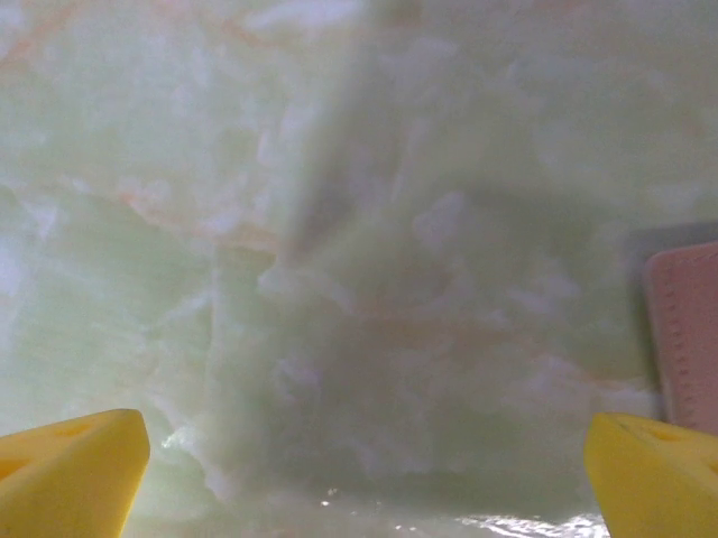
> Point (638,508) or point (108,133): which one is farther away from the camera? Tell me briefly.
My answer is point (108,133).
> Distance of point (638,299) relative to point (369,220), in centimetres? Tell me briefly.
approx 6.7 centimeters
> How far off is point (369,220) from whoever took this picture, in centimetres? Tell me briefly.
Estimated at 10.9 centimeters.
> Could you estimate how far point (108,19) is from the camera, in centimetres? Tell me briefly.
That's 11.4 centimeters.
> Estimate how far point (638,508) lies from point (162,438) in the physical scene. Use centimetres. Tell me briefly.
They're about 10.6 centimeters apart.
